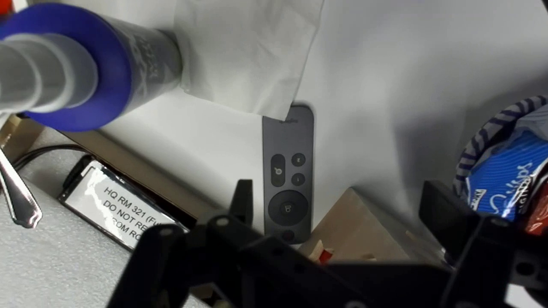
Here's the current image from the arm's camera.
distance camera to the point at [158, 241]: 10.2cm
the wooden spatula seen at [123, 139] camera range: no wooden spatula in this image
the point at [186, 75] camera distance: 25.6cm
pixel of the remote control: [287, 171]
